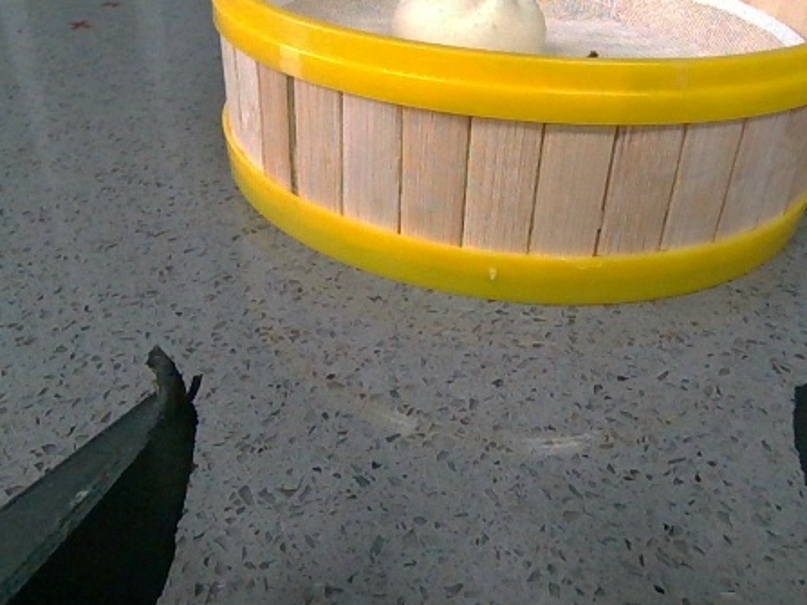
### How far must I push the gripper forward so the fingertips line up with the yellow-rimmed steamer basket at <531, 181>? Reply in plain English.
0.086 meters in the pointing direction.

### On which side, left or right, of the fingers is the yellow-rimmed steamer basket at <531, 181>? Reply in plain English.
Easy: right.

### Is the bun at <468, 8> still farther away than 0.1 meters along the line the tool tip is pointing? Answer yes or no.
yes

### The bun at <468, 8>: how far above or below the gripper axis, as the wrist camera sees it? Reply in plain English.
Just 0.019 meters up.

